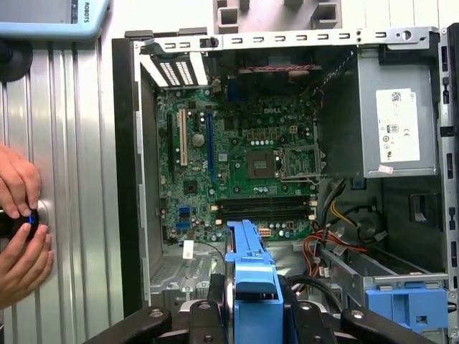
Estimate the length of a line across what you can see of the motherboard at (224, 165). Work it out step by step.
Actual size ≈ 24.2 cm
Edge pixels: (161, 167), (321, 162)
Size in pixels = √((321 - 161)² + (167 - 162)²) = 160 px
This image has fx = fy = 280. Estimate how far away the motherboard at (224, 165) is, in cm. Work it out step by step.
Distance = focal length · actual size / size in pixels = 280 · 24.2 / 160 = 42.4 cm
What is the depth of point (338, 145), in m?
0.364
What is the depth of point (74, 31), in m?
0.427
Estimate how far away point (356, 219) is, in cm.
45.1
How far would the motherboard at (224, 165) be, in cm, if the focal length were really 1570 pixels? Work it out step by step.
Distance = focal length · actual size / size in pixels = 1570 · 24.2 / 160 = 237.5 cm
